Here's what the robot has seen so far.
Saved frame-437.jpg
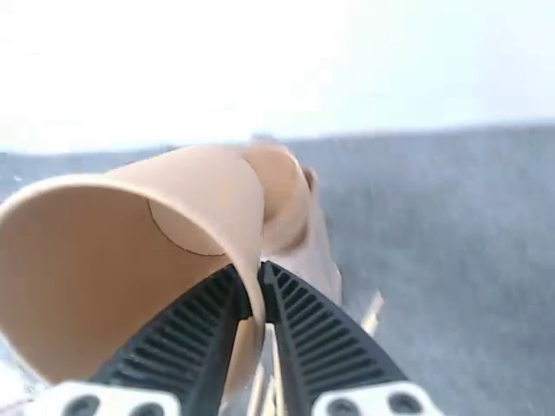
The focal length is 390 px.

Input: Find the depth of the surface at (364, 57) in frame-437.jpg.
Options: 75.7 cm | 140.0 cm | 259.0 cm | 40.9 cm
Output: 40.9 cm
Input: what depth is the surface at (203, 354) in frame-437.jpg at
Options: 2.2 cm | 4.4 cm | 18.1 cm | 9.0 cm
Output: 9.0 cm
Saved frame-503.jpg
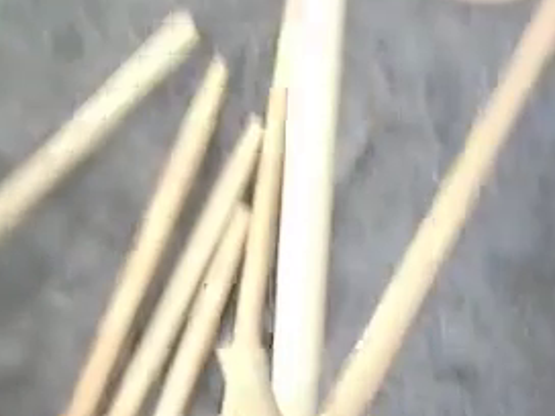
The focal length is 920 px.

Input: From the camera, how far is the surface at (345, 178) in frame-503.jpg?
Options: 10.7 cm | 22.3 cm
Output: 22.3 cm
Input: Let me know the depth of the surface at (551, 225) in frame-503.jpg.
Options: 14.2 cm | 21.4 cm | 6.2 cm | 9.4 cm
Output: 21.4 cm
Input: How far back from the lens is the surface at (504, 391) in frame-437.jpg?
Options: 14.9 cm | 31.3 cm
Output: 31.3 cm
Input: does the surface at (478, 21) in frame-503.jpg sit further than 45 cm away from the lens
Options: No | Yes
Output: No
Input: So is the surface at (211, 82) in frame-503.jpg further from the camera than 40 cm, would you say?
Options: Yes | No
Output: No
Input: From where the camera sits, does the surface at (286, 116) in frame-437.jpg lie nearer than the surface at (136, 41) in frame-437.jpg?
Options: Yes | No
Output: No
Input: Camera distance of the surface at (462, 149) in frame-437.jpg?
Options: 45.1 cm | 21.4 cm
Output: 45.1 cm
